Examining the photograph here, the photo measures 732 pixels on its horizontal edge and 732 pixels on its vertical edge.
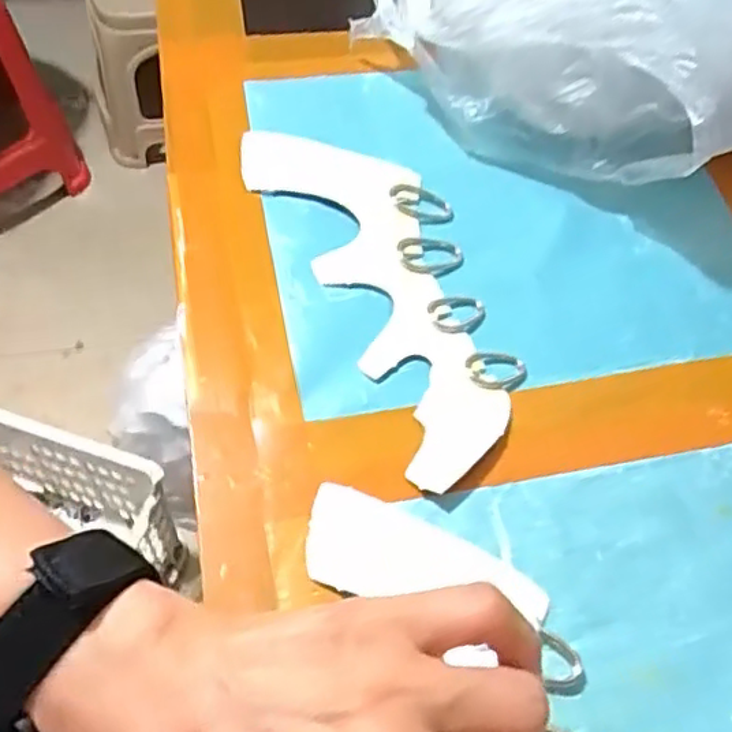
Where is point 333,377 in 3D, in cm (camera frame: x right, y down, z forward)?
(-1.4, 0.5, 33.9)

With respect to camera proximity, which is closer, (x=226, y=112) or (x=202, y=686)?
(x=202, y=686)

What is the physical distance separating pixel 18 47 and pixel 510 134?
42.30 inches

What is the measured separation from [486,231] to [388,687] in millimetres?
251

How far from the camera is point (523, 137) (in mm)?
401

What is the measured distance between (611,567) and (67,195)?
1.291 meters

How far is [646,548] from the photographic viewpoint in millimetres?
310

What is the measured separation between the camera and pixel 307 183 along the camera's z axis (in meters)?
0.392

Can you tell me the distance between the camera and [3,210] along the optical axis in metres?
1.319

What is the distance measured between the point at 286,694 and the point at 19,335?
50.68 inches

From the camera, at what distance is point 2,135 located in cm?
140.5

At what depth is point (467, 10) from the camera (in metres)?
0.377

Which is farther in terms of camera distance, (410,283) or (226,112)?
(226,112)

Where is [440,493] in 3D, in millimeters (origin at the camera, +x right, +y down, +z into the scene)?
(30, 52, 309)

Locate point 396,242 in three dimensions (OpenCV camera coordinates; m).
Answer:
(0.015, -0.062, 0.381)

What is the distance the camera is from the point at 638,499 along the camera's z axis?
320 millimetres

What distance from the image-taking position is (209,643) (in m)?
0.228

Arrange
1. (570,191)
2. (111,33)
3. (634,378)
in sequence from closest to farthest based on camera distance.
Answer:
1. (634,378)
2. (570,191)
3. (111,33)

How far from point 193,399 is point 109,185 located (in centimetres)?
123.1

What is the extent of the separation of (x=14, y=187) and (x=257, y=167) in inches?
43.28

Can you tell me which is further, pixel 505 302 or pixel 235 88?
pixel 235 88

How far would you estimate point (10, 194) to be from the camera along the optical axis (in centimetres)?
131.5

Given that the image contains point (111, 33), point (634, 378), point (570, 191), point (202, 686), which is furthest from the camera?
point (111, 33)
